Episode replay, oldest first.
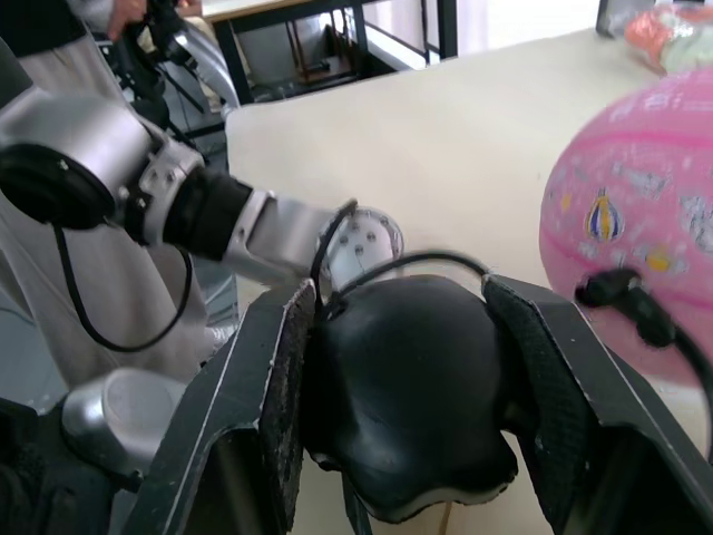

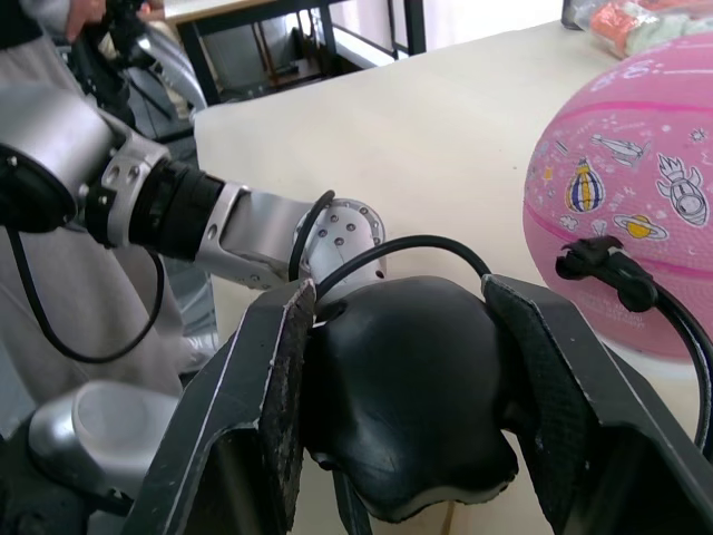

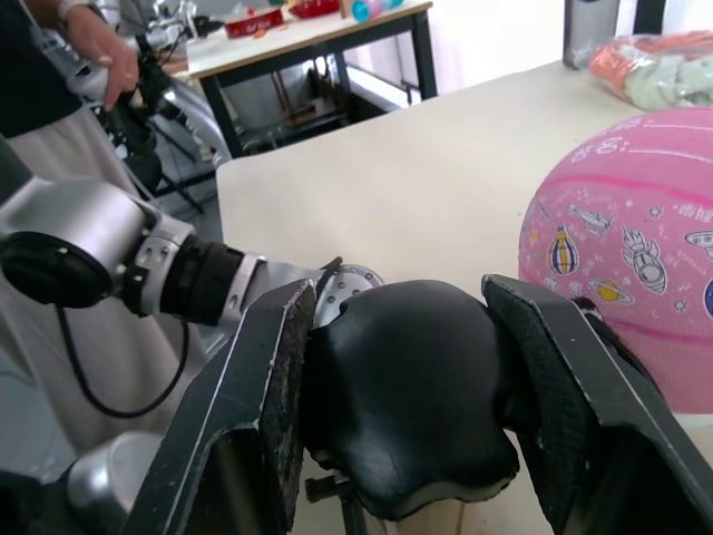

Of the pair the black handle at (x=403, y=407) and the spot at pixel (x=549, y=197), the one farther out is the spot at pixel (x=549, y=197).
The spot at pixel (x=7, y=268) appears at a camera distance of 260 mm.
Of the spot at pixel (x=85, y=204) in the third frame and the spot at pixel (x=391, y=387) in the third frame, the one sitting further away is the spot at pixel (x=85, y=204) in the third frame.
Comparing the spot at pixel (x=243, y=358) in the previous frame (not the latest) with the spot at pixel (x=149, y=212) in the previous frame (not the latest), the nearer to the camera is the spot at pixel (x=243, y=358) in the previous frame (not the latest).
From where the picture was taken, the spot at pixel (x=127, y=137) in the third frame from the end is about 265 mm away.
